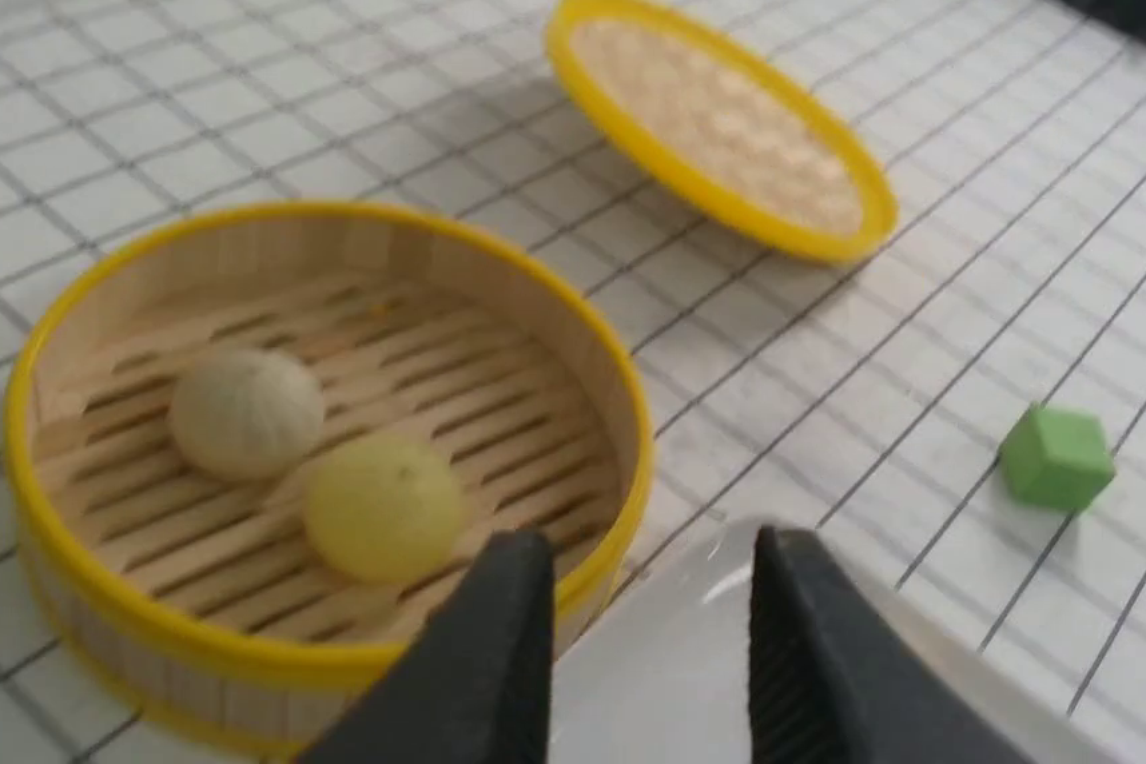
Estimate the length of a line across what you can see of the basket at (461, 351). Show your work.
Real size ≈ 22.7 cm
Edges: (27, 569), (616, 340)
Size in the image = sqrt((616 - 27)^2 + (569 - 340)^2) = 632 px
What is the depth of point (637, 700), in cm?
42.7
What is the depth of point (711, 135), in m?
0.664
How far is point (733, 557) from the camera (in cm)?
46.9
